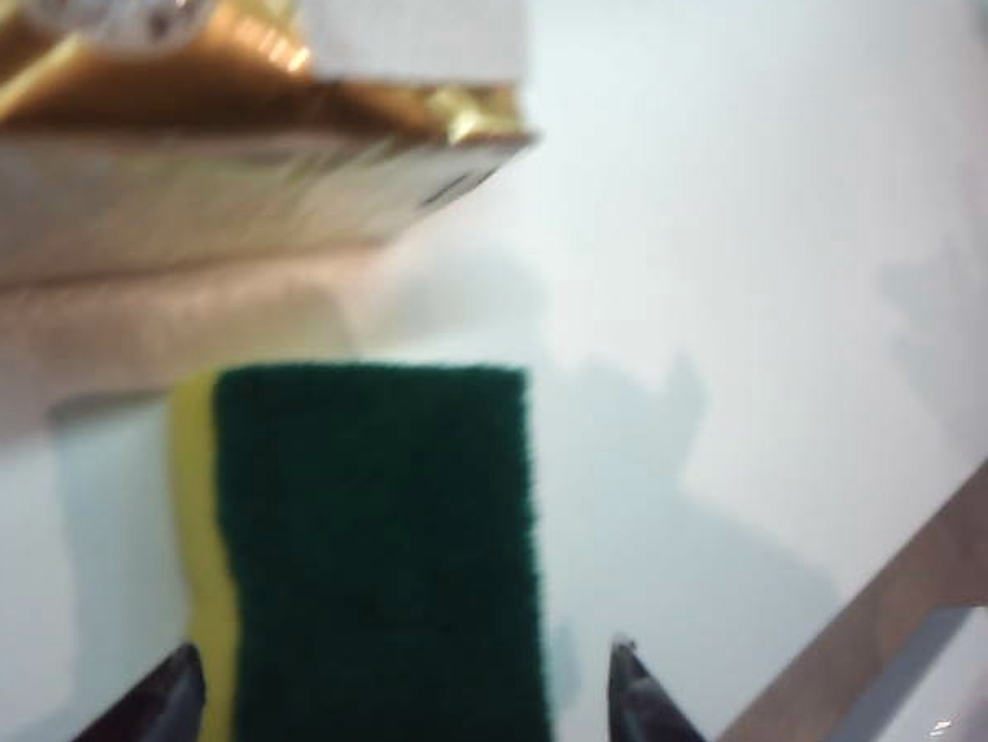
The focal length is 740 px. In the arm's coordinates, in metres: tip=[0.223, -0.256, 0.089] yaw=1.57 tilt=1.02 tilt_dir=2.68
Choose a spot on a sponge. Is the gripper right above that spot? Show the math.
Sponge: at (373, 554)
Spot straight below the gripper: (260, 664)
Error right in the image ≈ 0.015 m
Error up in the image ≈ 0.019 m
Image right, in the arm's axes = (cos(yaw), sin(yaw)) = (cos(1.57), sin(1.57)) = (0.001, 1.000)
Image up, in the arm's axes = (-sin(yaw), cos(yaw)) = (-1.000, 0.001)
Move = error right × image right + error up × image up = 0.015 × (0.001, 1.000) + 0.019 × (-1.000, 0.001) = (-0.019, 0.015) m
Goal = tip + move = (0.223, -0.256) + (-0.019, 0.015) = (0.204, -0.241) m
Distance to move = √((-0.019)² + 0.015²) = 0.024 m
Lined up (within 0.02 m)? 0.024 ≥ 0.02, so no
